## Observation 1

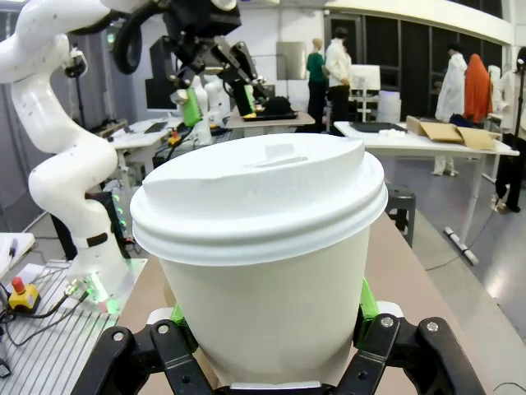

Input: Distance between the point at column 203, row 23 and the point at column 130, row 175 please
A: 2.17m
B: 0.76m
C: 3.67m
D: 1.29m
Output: A
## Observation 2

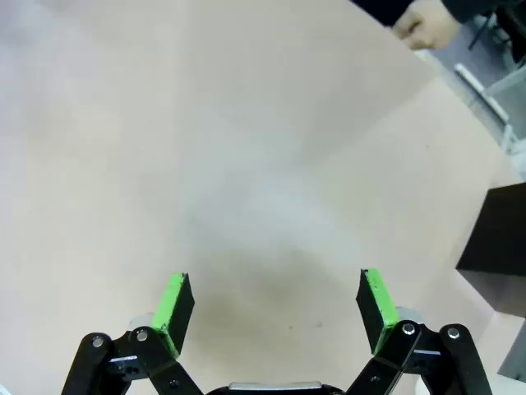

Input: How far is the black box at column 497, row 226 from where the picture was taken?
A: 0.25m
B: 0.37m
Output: A
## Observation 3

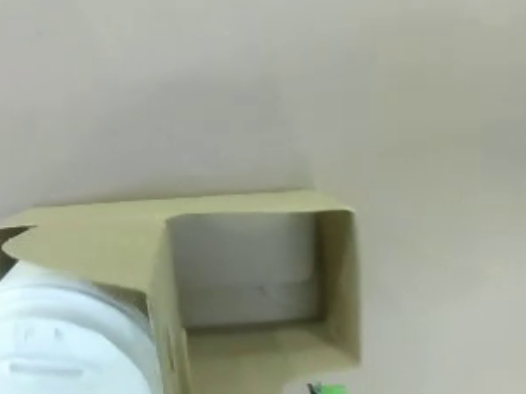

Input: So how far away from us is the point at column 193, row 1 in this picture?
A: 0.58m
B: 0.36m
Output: B
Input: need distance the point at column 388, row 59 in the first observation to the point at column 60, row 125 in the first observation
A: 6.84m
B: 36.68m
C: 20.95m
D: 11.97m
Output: A
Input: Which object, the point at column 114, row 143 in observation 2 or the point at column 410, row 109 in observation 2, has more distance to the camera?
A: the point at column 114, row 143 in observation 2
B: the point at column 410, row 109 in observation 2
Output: B
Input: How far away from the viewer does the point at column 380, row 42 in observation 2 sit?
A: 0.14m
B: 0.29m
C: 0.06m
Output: B
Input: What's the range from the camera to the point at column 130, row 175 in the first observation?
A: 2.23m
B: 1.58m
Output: A
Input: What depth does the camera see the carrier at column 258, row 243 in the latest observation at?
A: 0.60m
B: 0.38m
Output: B
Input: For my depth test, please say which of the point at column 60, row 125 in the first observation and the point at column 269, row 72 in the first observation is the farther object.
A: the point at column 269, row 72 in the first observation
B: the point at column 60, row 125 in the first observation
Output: A
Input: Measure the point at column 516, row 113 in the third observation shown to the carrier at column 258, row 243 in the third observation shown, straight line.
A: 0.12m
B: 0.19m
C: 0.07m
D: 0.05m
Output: B
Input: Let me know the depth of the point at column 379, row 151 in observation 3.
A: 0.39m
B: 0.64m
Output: A
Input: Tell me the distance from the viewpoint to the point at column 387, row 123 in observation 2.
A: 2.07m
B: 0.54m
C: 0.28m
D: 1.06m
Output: C
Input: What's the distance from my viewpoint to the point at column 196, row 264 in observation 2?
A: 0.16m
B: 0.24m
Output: B
